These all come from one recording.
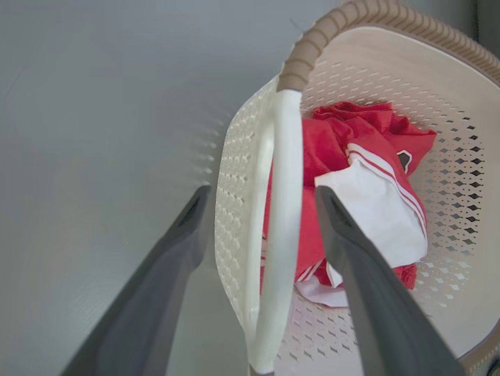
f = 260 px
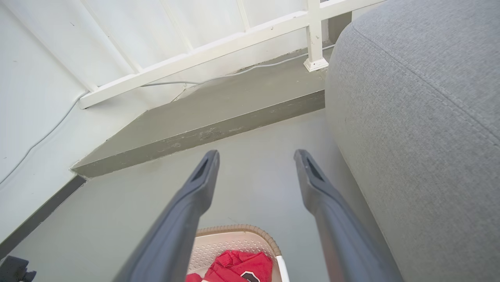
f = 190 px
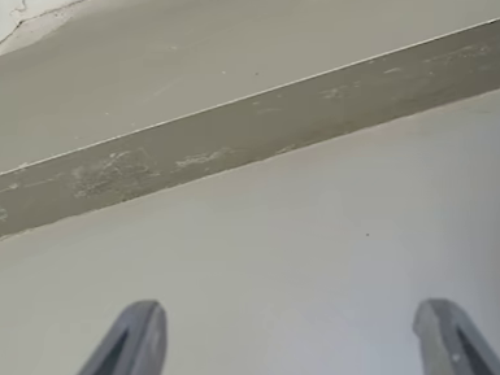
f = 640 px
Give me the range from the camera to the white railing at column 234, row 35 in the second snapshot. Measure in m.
Roughly 0.582 metres.
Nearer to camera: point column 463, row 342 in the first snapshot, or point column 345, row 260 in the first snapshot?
Point column 345, row 260 in the first snapshot.
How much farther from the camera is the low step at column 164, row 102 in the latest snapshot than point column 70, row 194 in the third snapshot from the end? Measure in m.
0.430 metres.
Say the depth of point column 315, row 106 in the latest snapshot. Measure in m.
Roughly 0.600 metres.
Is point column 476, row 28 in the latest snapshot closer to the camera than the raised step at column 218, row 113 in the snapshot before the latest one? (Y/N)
Y.
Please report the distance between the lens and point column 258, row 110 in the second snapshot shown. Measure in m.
Roughly 0.610 metres.
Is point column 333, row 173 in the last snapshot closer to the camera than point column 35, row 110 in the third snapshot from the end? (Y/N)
N.
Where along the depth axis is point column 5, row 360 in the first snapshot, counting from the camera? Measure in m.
Roughly 0.185 metres.
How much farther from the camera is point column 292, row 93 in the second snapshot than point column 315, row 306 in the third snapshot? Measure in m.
0.109 metres.
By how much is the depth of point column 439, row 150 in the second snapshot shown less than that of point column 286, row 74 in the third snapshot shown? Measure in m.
0.445 metres.
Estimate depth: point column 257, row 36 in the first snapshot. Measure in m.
Roughly 0.247 metres.
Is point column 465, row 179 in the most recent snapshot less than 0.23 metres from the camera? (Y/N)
N.
